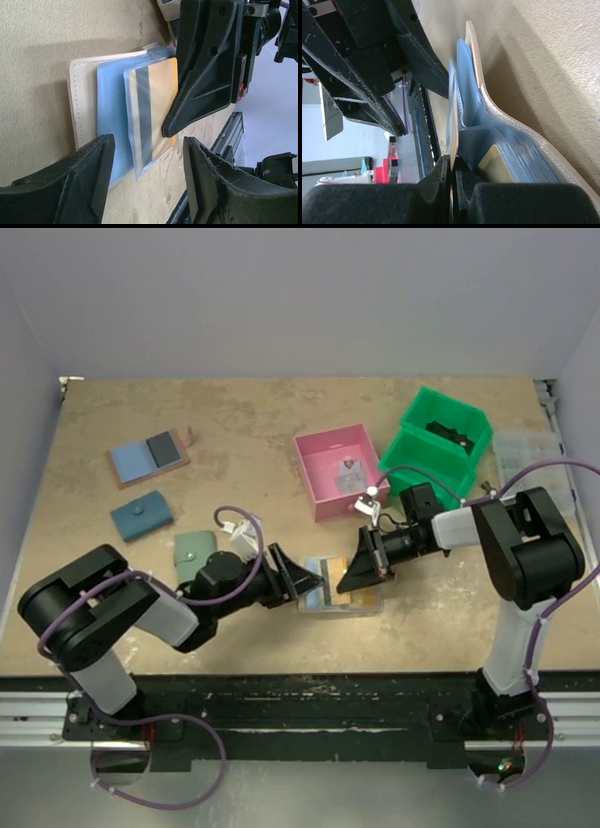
Say how far the tool tip is from the gold card at x=154, y=95. Measure in m.

0.036

